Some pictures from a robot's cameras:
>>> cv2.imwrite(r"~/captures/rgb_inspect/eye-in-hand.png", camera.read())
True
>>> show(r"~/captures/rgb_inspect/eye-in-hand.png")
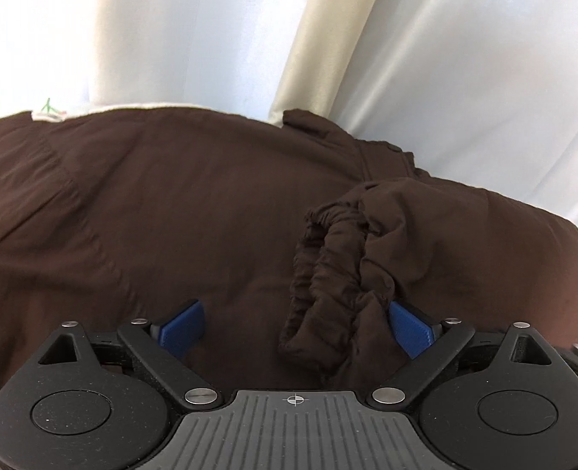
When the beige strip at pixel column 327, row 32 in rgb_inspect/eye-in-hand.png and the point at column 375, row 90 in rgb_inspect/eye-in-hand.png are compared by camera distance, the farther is the point at column 375, row 90 in rgb_inspect/eye-in-hand.png.
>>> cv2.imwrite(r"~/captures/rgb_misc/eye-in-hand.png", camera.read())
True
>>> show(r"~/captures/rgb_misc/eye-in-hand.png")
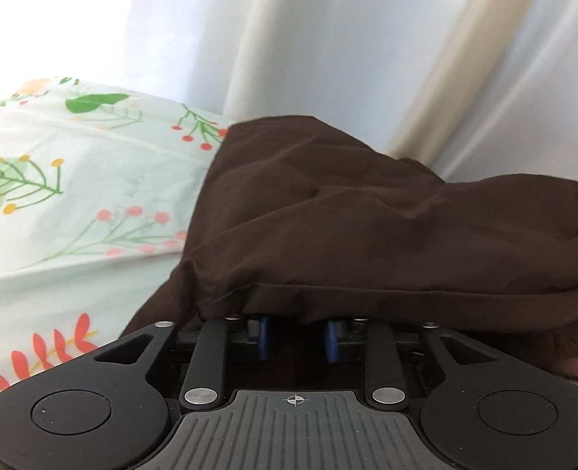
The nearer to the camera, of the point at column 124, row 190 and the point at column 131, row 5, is the point at column 124, row 190.
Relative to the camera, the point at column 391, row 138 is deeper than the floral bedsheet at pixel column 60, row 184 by 9 inches.
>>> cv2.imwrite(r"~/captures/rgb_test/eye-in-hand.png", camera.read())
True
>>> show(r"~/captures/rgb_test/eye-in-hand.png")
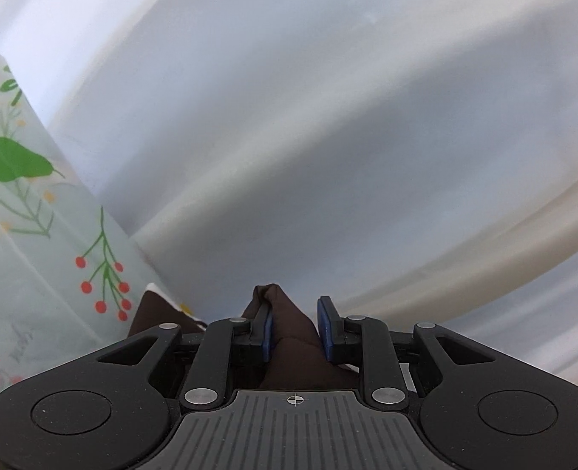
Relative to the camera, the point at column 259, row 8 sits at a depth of 9 inches.
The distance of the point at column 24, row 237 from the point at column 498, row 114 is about 18 inches.
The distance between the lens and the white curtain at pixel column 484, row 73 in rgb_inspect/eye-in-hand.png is 10 inches.
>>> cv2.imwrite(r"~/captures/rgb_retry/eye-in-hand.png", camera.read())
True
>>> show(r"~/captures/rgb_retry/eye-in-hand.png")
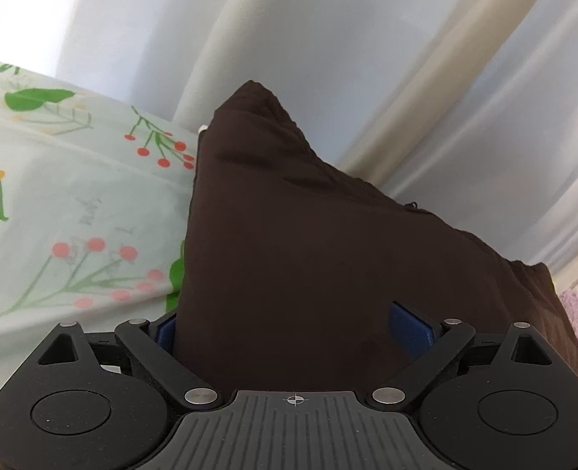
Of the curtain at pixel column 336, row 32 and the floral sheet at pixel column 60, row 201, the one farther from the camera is the curtain.
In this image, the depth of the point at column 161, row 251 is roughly 8 inches.
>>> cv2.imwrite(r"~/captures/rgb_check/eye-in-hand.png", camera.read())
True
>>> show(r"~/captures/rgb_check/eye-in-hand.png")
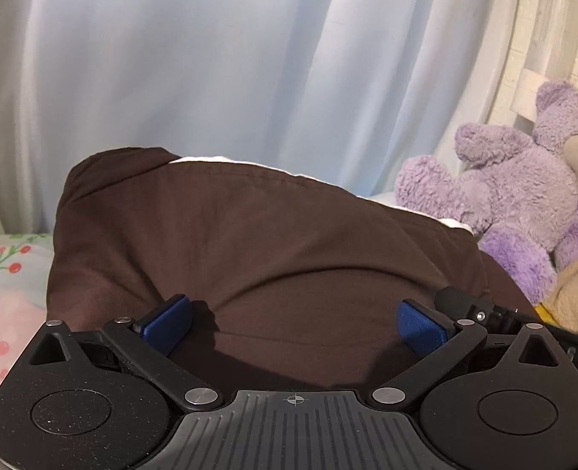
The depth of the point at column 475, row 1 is 15 inches.
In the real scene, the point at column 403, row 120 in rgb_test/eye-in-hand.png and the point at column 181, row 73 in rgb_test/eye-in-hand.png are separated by 9 inches, point to point.
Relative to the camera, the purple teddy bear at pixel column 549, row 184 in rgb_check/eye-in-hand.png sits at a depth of 13 inches.
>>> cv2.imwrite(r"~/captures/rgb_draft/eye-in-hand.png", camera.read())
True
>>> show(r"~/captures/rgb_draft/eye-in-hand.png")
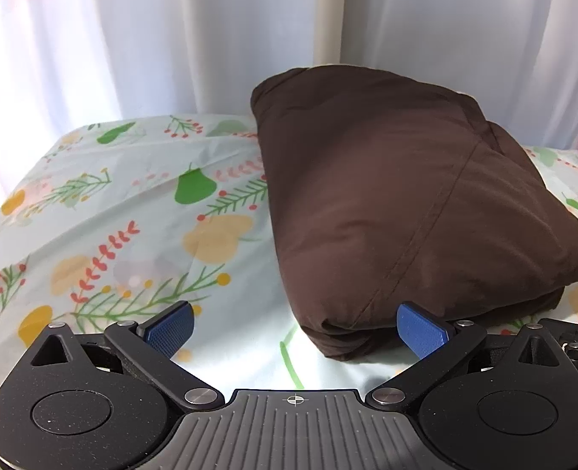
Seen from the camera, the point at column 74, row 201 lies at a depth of 19 inches.
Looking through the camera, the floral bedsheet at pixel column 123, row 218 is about 17 inches away.
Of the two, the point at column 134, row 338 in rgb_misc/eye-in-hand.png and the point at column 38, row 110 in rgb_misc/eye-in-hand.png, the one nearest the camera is the point at column 134, row 338 in rgb_misc/eye-in-hand.png.
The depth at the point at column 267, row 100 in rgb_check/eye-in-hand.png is 17 inches.
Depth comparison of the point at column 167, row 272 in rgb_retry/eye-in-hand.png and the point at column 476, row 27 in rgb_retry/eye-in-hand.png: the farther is the point at column 476, row 27 in rgb_retry/eye-in-hand.png.
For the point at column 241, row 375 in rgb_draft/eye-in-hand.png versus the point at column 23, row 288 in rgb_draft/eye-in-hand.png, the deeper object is the point at column 23, row 288 in rgb_draft/eye-in-hand.png.
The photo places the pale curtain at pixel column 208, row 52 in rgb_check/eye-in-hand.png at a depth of 14 inches.
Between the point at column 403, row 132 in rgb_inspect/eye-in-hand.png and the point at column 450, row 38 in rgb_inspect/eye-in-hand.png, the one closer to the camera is the point at column 450, row 38 in rgb_inspect/eye-in-hand.png.
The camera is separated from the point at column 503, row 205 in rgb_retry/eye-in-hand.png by 20 inches.
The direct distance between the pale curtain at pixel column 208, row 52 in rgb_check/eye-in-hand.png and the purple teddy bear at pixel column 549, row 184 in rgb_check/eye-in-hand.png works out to 20 inches.
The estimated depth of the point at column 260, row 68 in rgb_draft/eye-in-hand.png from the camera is 24 inches.
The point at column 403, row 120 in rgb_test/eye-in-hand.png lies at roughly 11 inches from the camera.
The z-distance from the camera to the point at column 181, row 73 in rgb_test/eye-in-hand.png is 11 inches.
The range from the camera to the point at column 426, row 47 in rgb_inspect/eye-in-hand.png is 10 inches.
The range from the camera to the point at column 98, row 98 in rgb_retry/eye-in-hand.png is 11 inches.
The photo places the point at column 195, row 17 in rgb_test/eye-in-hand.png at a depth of 9 inches.
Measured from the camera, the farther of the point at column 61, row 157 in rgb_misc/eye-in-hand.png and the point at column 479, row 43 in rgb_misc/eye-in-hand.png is the point at column 479, row 43 in rgb_misc/eye-in-hand.png.
